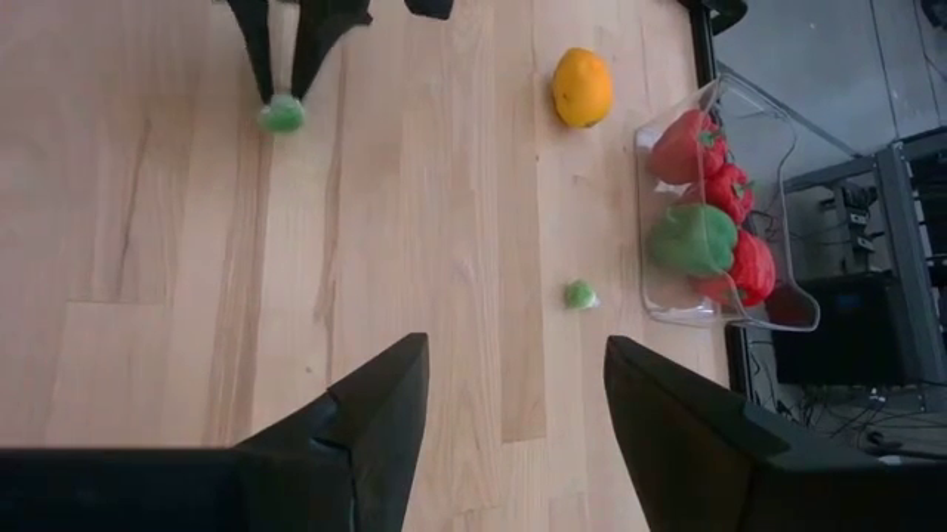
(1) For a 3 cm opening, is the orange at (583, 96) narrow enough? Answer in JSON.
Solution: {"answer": false}
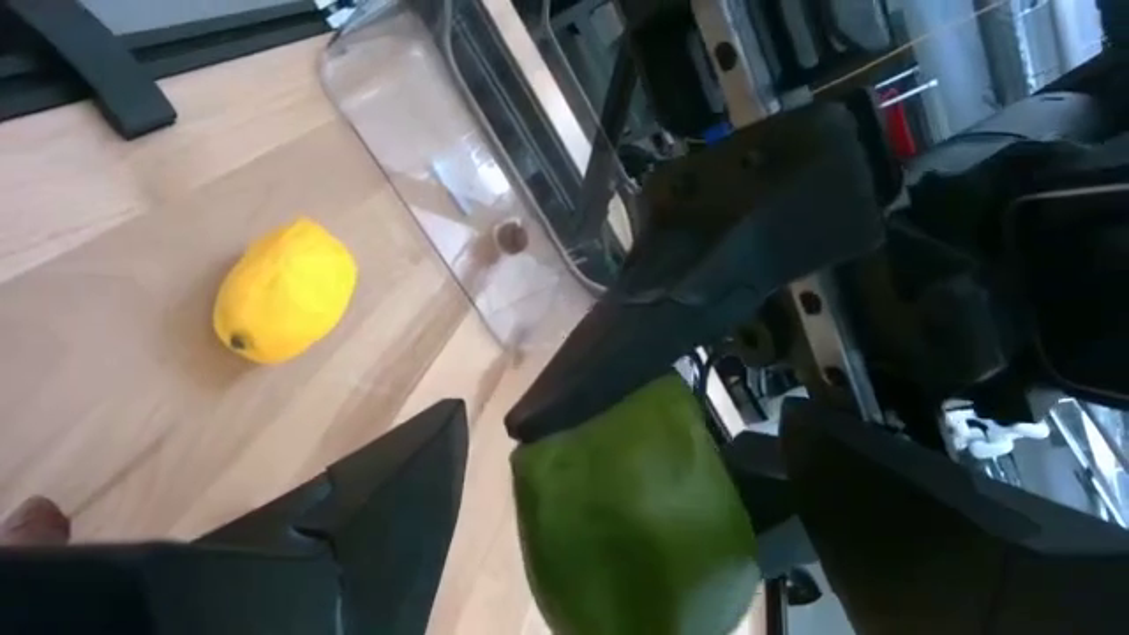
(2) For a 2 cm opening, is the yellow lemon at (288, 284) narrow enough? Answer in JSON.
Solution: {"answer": false}
